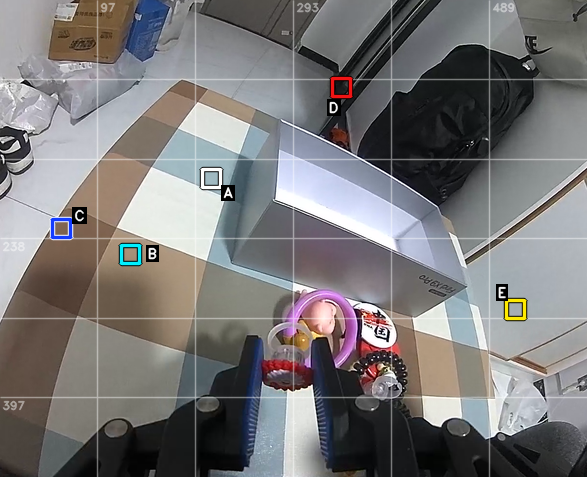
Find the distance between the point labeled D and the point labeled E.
~69.2 inches

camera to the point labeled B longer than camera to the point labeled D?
no

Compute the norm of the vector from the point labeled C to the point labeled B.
~2.0 inches

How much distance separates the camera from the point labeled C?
~5.6 inches

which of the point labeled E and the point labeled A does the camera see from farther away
the point labeled E

